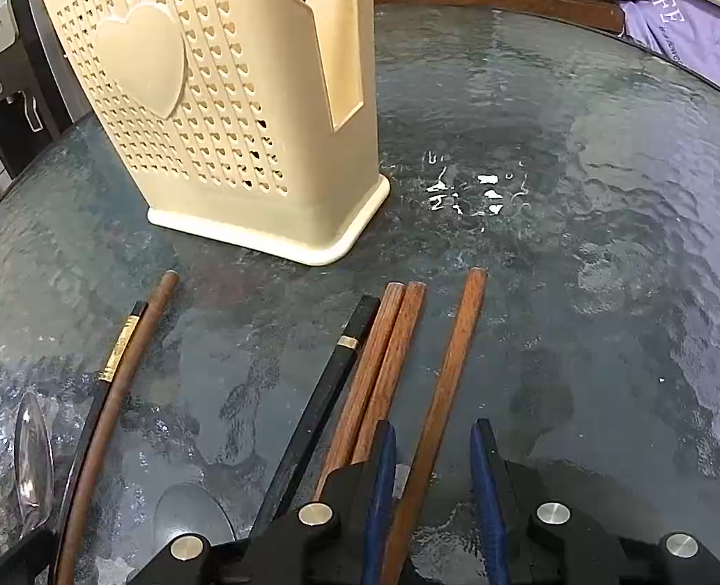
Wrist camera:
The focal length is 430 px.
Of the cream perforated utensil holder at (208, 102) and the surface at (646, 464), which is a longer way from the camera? the cream perforated utensil holder at (208, 102)
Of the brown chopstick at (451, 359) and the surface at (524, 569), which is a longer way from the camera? the brown chopstick at (451, 359)
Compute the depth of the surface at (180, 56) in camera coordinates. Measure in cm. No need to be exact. about 12 centimeters
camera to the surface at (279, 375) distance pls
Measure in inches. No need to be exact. about 6 inches
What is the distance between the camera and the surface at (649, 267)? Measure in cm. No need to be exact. about 16 centimeters
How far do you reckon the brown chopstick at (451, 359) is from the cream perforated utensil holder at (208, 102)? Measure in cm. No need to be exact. about 12 centimeters
